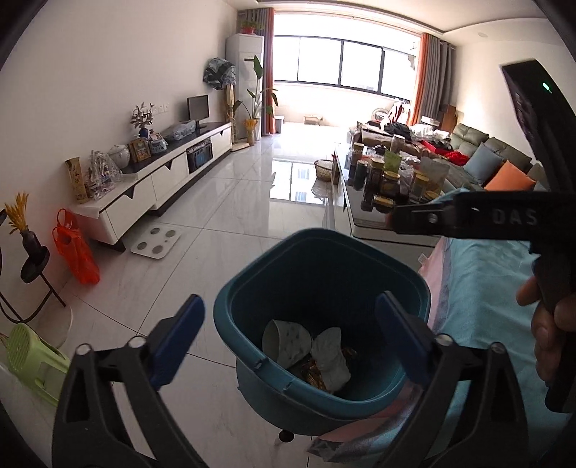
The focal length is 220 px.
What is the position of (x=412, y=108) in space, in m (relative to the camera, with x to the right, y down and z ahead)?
(2.046, -2.066, 2.838)

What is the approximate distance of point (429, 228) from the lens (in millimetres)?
106

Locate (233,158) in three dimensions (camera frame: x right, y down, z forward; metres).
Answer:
(-0.687, -0.910, 2.546)

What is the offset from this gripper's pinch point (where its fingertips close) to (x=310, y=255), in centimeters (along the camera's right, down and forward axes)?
(2.7, -0.6, 15.1)

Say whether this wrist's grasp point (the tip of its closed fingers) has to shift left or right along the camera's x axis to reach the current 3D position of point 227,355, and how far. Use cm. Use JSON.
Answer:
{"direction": "left", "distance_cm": 23.3}

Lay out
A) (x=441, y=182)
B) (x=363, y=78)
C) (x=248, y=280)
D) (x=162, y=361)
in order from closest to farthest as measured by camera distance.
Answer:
1. (x=162, y=361)
2. (x=248, y=280)
3. (x=441, y=182)
4. (x=363, y=78)

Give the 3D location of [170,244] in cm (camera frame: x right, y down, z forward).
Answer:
(-73.8, 7.6, 122.4)

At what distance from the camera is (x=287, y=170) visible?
2304mm

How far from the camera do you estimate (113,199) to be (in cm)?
97.2

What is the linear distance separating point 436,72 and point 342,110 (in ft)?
7.730

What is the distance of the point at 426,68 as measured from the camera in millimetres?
2313

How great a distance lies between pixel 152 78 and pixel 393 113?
356.8 cm

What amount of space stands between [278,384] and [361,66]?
5384mm

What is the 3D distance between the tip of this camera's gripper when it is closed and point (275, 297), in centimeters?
15.9

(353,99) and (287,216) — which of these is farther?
(353,99)

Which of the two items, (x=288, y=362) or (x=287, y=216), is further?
(x=287, y=216)

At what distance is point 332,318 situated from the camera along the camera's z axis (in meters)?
0.321

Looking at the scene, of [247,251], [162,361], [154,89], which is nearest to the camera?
[162,361]

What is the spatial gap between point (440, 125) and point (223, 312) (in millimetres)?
3953

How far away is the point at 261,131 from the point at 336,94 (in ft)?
7.034

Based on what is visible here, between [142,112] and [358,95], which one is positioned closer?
[142,112]

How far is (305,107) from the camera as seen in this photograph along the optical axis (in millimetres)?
4343

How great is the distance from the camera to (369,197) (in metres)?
0.994

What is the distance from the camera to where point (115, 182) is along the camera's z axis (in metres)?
1.081

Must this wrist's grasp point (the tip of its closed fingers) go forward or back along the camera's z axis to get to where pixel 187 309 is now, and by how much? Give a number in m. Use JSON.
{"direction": "back", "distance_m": 0.042}

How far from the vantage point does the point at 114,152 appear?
1097 millimetres

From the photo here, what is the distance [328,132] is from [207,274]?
394.1 centimetres
